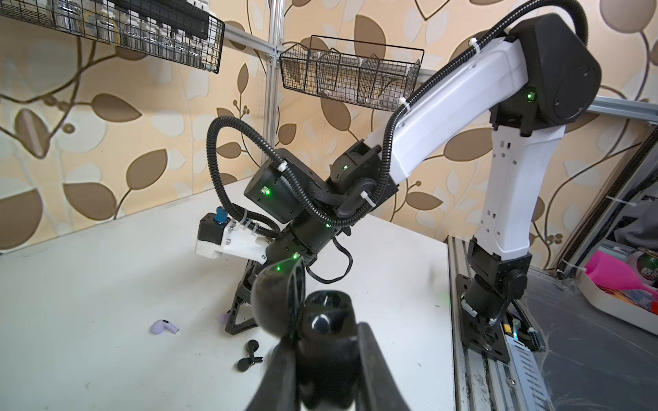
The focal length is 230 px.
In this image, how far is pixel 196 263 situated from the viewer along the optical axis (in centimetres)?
43.5

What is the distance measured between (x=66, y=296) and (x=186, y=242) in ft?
0.583

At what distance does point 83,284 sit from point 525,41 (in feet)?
2.152

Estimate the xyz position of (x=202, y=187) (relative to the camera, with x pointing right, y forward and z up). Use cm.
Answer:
(-39.6, 72.0, 5.2)

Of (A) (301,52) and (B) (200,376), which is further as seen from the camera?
(A) (301,52)

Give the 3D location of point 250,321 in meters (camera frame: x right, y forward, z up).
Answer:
(-0.106, 0.312, -0.147)

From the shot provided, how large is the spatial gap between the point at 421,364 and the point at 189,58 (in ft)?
2.039

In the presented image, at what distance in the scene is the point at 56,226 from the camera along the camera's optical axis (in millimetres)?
445

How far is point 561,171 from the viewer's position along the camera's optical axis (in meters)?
0.588

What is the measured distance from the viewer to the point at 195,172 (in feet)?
2.239

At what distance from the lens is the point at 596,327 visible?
481mm

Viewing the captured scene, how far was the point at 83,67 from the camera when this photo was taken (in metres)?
0.417

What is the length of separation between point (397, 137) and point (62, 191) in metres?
0.617

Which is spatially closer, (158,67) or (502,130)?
(502,130)

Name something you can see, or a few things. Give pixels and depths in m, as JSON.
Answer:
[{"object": "black case", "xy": [325, 315], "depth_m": 0.079}]

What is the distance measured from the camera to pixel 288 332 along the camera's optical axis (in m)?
0.079

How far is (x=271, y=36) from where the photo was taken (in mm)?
780

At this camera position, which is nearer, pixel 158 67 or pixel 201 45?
pixel 201 45
